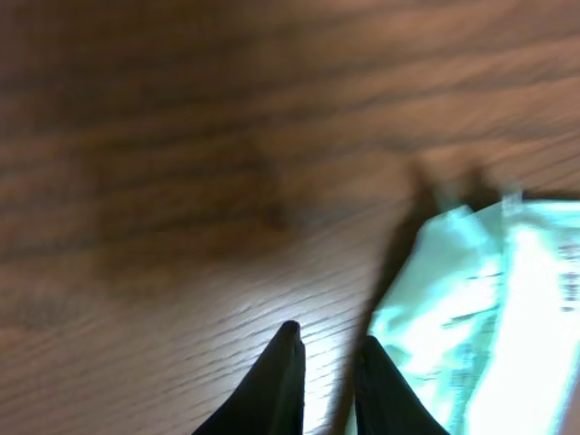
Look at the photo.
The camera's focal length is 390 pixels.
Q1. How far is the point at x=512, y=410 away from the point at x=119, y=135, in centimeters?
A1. 17.2 cm

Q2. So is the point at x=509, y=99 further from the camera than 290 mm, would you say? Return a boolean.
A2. false

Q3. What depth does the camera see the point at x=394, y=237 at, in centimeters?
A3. 13.7 cm

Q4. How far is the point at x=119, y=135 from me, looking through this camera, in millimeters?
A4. 125 mm

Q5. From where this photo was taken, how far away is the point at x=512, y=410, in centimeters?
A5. 14.4 cm

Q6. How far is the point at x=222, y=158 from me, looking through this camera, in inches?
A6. 5.1 in

